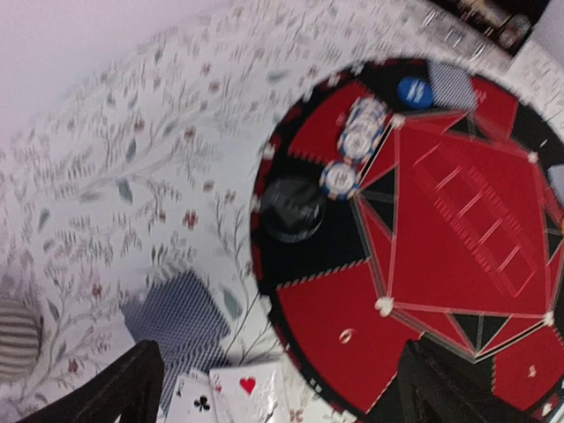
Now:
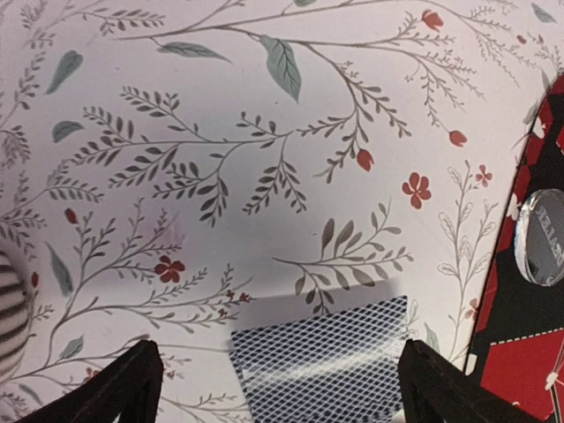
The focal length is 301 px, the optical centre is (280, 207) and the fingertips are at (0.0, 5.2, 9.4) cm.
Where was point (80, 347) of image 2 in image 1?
[64, 347]
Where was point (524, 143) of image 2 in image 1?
[259, 165]
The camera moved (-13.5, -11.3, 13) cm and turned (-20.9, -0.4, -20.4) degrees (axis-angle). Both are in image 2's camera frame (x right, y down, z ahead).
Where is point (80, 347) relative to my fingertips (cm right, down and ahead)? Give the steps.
Match in image 1: (64, 347)
Lens distortion: large, but it has little effect on this depth
Corrected for the turn = (64, 347) rotated by (20.9, 0.4, 20.4) degrees = (63, 154)
Disparity in y = 154 - 347 = -193 px
Pixels from centre = 154 - 207 = -53 px
Depth = (focal length × move down - pixels from centre × move ahead) / disparity = (301 × (-11.3) - (-53) × 13) / (-193) = (-3401.3 - (-689)) / (-193) = -2712.3 / (-193) = 14.1 cm
Right of the camera ≈ -12.1 cm
Down from the camera ≈ 8.5 cm
From the fingertips = (right, down, depth) - fingertips = (-12.1, 8.5, 14.1) - (0.0, 5.2, 9.4) = (-12.1, 3.3, 4.7) cm
If I closed now, would that point be between the fingertips? no
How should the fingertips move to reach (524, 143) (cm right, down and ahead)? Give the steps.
Match in image 1: (259, 165)
Lens distortion: too large to triangulate
Depth ≈ 14.1 cm
Right of the camera ≈ 15.1 cm
Down from the camera ≈ -4.0 cm
From the fingertips = (right, down, depth) - fingertips = (15.1, -4.0, 14.1) - (0.0, 5.2, 9.4) = (15.1, -9.2, 4.7) cm
If I closed now, would that point be between the fingertips? no
